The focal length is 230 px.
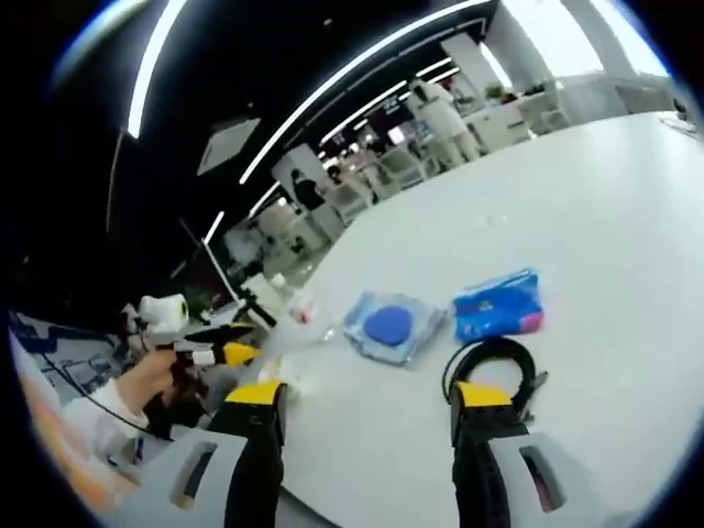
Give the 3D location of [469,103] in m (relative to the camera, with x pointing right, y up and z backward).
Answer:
(2.356, 3.859, -3.785)

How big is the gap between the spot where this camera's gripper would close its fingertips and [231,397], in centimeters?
8.5

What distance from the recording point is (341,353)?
43.4 cm

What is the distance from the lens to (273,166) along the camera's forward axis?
477.8 centimetres

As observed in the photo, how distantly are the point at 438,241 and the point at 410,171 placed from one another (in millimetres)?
2400

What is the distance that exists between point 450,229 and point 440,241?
0.050 m

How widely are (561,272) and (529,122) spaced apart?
10.743 feet

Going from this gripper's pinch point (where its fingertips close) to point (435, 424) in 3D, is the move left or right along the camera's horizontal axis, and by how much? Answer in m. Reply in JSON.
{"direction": "right", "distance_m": 0.071}

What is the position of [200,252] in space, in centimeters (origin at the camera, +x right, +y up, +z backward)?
(-54.5, 7.6, -63.4)

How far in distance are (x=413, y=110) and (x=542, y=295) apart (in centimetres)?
276.3

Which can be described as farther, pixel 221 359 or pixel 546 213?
pixel 546 213

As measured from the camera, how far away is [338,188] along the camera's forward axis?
113.26 inches

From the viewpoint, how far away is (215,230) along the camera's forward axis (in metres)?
4.816

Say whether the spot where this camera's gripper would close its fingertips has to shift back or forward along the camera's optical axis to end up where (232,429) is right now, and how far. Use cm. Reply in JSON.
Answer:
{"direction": "back", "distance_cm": 6.9}

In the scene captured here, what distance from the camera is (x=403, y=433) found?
0.234 meters

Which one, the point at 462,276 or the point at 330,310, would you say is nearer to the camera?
the point at 462,276

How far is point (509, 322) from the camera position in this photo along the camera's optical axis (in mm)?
248

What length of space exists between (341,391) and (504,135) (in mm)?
3310

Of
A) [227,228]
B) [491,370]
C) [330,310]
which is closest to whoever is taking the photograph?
[491,370]

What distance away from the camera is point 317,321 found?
48.2 cm

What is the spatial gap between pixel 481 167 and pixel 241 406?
95.5 centimetres

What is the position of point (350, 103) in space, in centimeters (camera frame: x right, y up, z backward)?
(-32.8, 401.5, -436.4)

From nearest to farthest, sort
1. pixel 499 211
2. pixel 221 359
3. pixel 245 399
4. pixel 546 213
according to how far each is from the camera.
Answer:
pixel 245 399, pixel 221 359, pixel 546 213, pixel 499 211

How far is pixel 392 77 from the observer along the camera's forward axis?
12.867ft

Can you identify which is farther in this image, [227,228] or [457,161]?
[227,228]

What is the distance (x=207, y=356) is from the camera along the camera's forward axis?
26.3 cm

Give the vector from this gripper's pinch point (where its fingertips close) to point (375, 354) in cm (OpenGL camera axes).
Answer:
(0.7, -7.5, -23.9)
